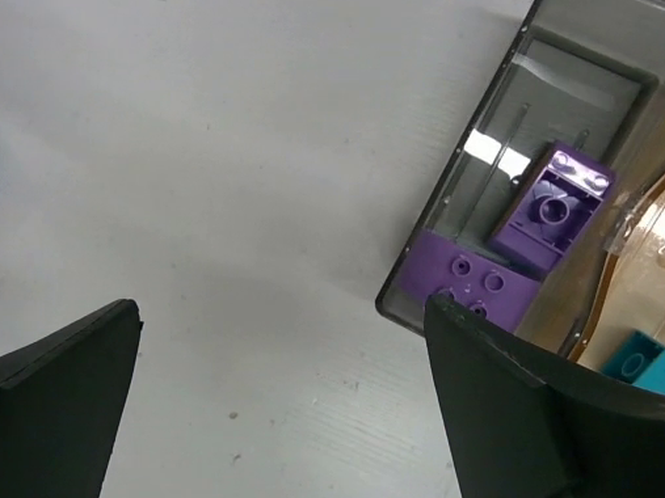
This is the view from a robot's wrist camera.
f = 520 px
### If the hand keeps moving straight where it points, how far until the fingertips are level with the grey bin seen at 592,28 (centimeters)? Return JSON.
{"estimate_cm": 14}

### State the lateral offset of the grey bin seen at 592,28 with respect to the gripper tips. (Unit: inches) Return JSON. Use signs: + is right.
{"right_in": 5}

